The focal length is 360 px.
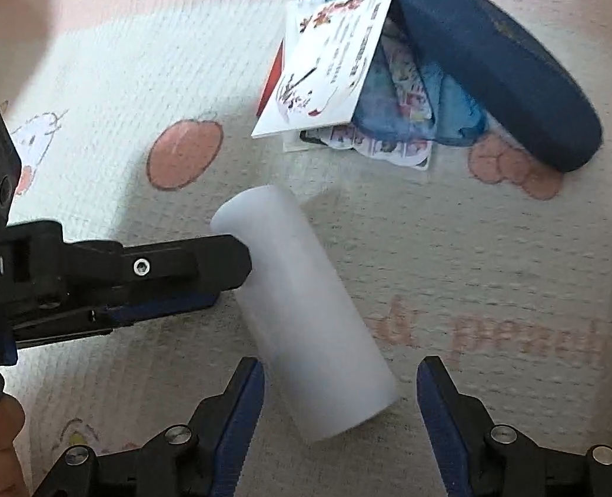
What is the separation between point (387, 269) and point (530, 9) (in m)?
0.24

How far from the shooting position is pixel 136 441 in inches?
7.57

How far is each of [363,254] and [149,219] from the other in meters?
0.14

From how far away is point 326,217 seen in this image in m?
0.21

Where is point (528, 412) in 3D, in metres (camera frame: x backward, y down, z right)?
(-0.156, 0.089, 0.121)

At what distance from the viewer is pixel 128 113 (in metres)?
0.27

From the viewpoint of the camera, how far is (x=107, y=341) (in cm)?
21.7

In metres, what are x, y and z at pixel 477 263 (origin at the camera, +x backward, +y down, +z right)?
(-0.184, 0.008, 0.095)

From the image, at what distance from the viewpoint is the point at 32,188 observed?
0.28 metres

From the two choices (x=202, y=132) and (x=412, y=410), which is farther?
(x=202, y=132)

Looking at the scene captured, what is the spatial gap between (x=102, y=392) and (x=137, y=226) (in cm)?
11.8

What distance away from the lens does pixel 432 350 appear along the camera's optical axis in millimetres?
178

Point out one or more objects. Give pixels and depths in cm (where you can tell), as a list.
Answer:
- blanket (514, 284): 17.7 cm
- roll (305, 314)

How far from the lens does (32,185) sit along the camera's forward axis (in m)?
0.28

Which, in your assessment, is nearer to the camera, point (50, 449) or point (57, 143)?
point (50, 449)

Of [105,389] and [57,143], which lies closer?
[105,389]

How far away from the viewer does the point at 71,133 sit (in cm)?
28.4

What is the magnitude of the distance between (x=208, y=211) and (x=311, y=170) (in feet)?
0.23
